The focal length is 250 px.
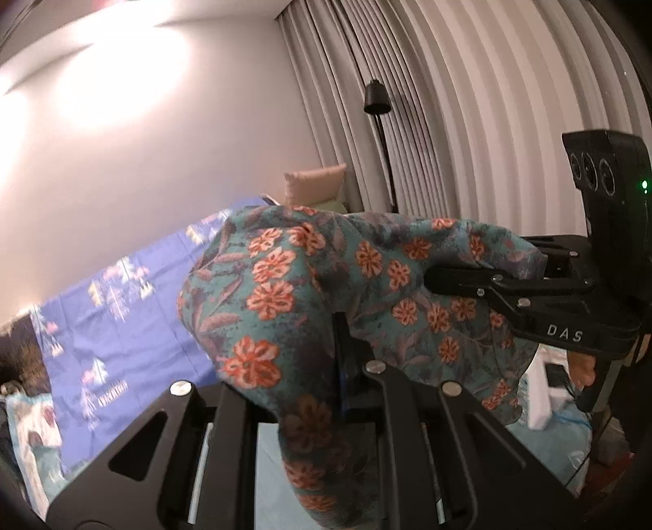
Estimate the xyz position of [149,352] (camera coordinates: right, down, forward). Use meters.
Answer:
(-0.605, 0.344, 0.722)

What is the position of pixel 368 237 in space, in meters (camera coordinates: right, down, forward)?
(0.029, -0.011, 0.135)

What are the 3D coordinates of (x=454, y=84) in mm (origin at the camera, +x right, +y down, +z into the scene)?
(633, -786, 806)

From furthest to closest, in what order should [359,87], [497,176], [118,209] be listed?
[359,87] → [118,209] → [497,176]

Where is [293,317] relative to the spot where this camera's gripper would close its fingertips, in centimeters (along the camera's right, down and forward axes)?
(-0.7, -1.6, -5.4)

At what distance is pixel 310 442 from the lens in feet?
0.211

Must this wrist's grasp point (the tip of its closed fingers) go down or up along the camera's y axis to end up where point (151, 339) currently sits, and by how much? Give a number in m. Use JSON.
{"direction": "down", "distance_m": 0.274}

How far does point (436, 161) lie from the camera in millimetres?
1028

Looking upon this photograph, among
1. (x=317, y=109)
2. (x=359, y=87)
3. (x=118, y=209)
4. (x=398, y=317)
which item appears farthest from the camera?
(x=317, y=109)

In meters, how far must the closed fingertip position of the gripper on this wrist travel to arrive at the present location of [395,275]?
0.050

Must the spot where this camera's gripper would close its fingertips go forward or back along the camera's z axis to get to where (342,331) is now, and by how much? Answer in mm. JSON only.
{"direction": "back", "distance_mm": 39}

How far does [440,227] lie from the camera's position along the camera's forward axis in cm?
13.3

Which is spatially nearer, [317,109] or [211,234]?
[211,234]

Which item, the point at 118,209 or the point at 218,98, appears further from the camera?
the point at 218,98

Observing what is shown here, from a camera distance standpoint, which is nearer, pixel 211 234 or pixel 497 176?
pixel 497 176

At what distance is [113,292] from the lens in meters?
0.852

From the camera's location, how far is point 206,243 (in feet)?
3.696

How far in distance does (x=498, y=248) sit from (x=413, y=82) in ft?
3.908

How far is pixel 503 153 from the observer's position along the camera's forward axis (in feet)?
2.598

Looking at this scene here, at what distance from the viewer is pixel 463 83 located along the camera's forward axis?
774mm

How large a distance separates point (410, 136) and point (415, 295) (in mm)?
1196

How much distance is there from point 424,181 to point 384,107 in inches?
16.39

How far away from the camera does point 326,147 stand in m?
1.581

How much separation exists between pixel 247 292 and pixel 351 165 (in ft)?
5.068

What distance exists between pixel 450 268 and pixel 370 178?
54.28 inches

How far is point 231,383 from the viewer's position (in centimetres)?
6.4
